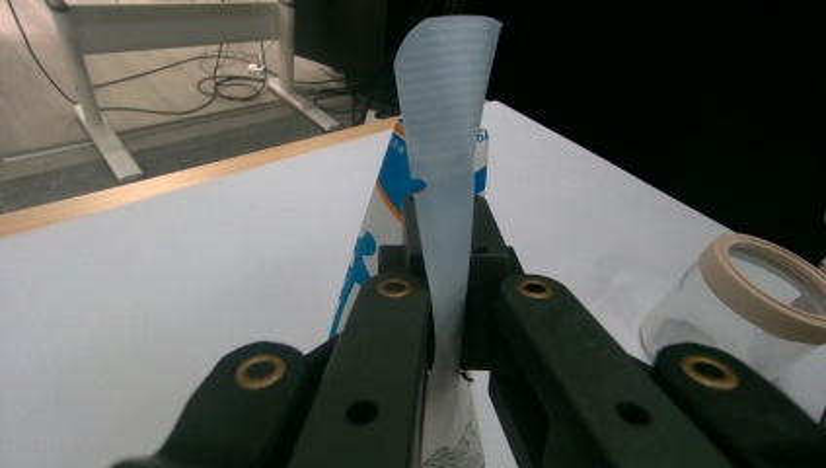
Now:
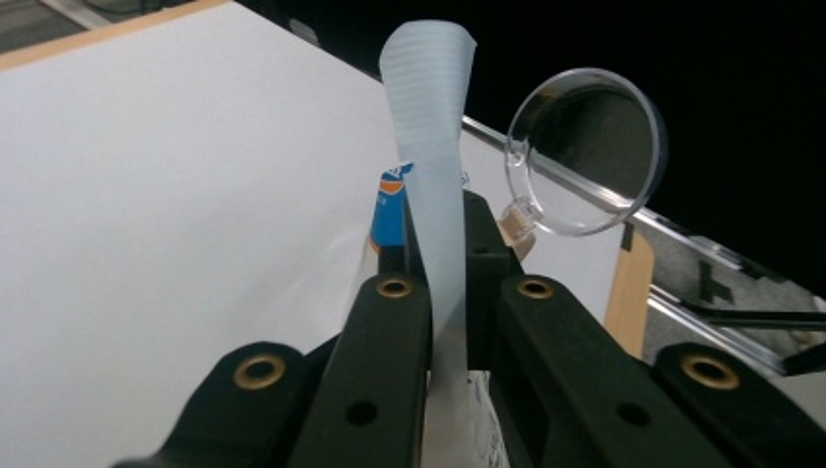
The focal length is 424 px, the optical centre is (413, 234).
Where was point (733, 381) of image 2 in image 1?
on the gripper
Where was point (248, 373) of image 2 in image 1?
on the gripper
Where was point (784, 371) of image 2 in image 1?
out of view
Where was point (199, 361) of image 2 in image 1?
hidden
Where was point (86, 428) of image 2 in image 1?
hidden
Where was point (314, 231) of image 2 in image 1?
[598, 268]
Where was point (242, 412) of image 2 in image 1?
on the gripper
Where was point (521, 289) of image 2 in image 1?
on the gripper
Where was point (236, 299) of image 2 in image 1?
hidden
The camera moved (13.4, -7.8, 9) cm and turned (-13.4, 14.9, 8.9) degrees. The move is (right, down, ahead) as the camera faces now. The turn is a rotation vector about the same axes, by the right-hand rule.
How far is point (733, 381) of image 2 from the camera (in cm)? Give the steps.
Match in image 1: it moves with the camera, so can't triangulate
Depth by eye ≈ 5.8 cm
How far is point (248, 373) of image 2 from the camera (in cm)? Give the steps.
Match in image 1: it moves with the camera, so can't triangulate
Depth by eye ≈ 6.1 cm
